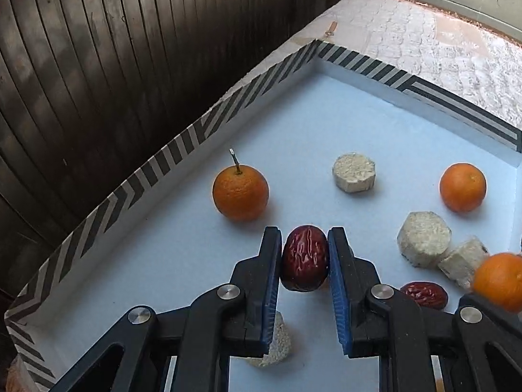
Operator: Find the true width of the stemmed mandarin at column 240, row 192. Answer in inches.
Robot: roughly 1.3 in
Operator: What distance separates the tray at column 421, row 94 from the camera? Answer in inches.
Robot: roughly 9.2 in
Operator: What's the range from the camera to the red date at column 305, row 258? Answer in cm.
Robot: roughly 10.7 cm
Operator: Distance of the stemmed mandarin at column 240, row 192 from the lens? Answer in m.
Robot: roughly 0.154 m
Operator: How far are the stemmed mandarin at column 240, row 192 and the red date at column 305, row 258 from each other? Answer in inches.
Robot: roughly 2.4 in
